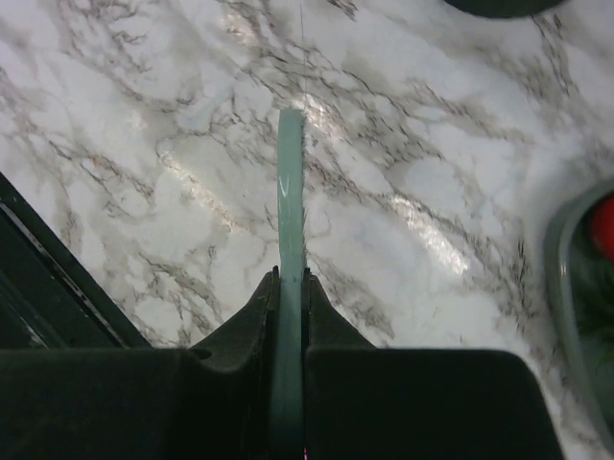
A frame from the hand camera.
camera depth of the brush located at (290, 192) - 158 millimetres
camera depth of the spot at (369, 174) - 361 millimetres
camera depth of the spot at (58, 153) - 395 millimetres
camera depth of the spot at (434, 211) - 358 millimetres
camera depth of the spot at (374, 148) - 358 millimetres
